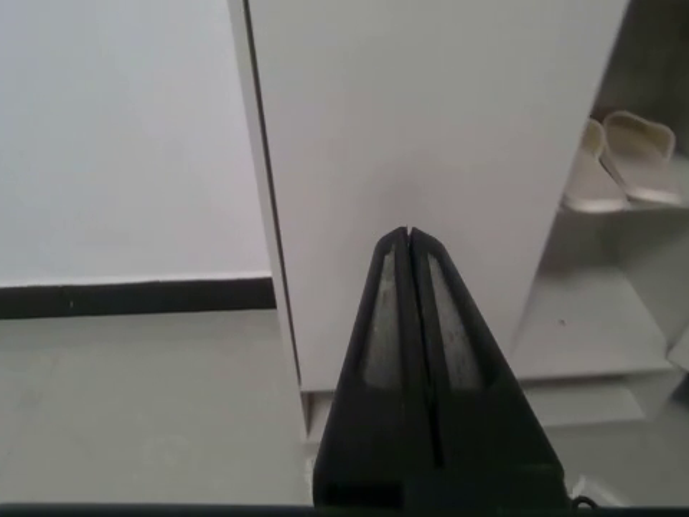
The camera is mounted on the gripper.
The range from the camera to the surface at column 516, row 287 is 43 cm.
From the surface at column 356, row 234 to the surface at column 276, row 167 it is 8 cm.
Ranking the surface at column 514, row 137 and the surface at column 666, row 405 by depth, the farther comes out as the surface at column 666, row 405.
